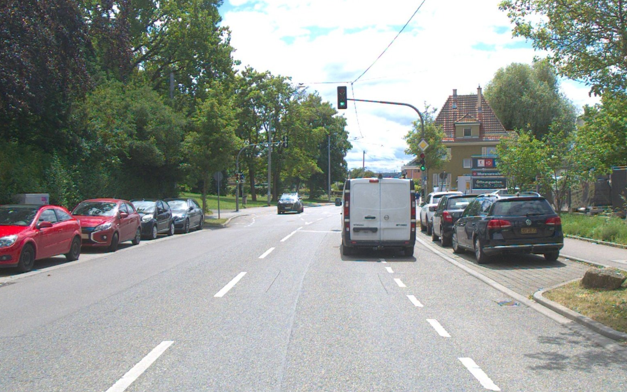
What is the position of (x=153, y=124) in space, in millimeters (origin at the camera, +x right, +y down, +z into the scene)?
(-8250, -3516, 33863)

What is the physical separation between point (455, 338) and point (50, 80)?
2374 centimetres

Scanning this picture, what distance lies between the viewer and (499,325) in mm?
7934

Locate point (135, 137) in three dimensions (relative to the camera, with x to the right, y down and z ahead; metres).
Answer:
(-8.74, -2.75, 32.23)

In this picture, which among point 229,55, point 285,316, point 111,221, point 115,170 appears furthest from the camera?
point 229,55

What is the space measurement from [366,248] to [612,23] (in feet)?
29.5

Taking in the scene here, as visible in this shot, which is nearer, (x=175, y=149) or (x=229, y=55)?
(x=175, y=149)

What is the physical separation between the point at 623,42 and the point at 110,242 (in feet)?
50.5

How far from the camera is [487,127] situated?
74.2 m

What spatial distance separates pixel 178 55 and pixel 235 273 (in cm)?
3296

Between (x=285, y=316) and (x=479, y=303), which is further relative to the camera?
(x=479, y=303)

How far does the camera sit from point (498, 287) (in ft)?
36.6

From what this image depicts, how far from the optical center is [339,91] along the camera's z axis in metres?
31.7

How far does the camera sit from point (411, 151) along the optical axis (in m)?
34.1

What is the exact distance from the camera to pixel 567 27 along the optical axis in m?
8.41

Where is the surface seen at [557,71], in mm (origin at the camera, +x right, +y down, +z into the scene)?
(3416, -1654, 9126)

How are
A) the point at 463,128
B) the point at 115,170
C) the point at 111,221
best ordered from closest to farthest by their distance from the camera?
the point at 111,221 → the point at 115,170 → the point at 463,128

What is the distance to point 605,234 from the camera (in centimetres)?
1784

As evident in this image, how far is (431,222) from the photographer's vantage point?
25.0 meters

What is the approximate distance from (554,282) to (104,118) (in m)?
22.8

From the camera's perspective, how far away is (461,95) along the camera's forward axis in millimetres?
77908

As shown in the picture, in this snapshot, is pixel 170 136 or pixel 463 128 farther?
pixel 463 128

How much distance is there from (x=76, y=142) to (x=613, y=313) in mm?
24476
